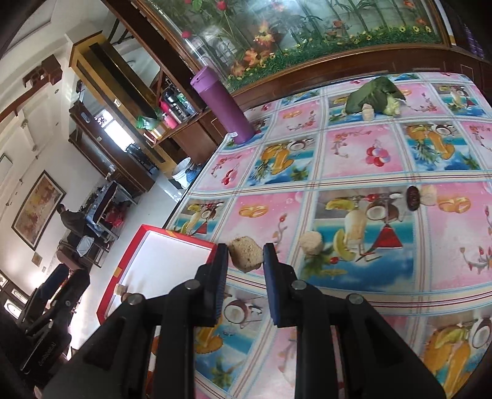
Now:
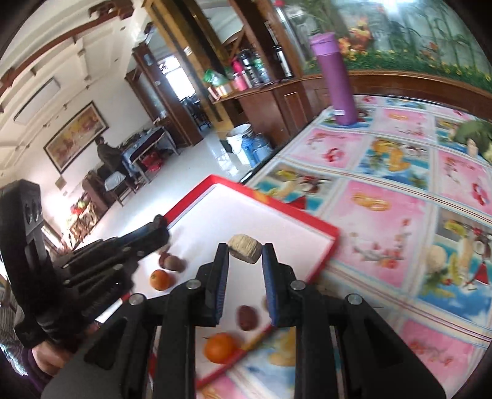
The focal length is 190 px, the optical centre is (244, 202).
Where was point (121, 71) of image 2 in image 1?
[64, 133]
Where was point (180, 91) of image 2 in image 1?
[121, 142]
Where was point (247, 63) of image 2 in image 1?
[171, 101]
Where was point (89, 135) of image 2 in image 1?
[50, 205]
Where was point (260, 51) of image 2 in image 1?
[179, 86]
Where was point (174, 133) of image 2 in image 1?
[127, 183]
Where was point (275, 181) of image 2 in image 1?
[186, 216]
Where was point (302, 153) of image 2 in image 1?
[206, 184]
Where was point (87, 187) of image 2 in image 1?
[62, 257]
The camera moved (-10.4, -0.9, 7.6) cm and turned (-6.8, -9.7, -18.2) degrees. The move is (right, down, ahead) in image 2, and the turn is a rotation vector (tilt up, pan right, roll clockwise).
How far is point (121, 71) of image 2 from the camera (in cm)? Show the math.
In image 1: (64, 133)
Lens distortion: too large to triangulate
Depth by eye: about 311.3 cm
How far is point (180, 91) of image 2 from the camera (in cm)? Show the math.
In image 1: (121, 142)
Lens distortion: too large to triangulate
Depth by eye: about 381.9 cm
